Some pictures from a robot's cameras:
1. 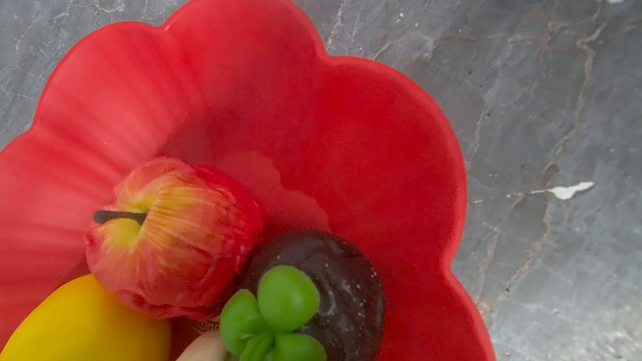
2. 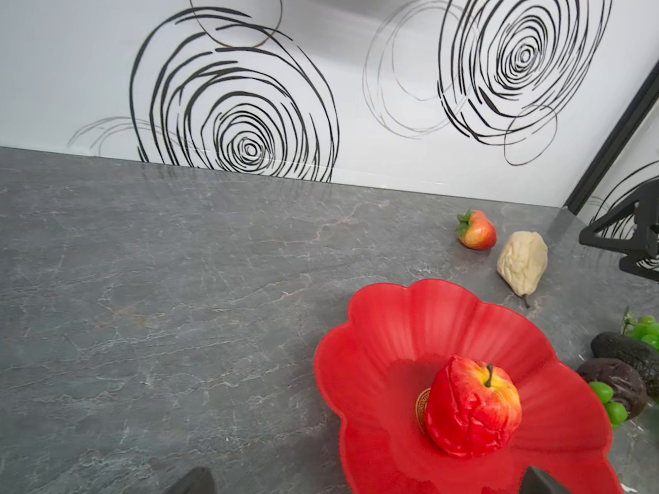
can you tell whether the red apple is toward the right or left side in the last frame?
right

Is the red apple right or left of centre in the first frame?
left

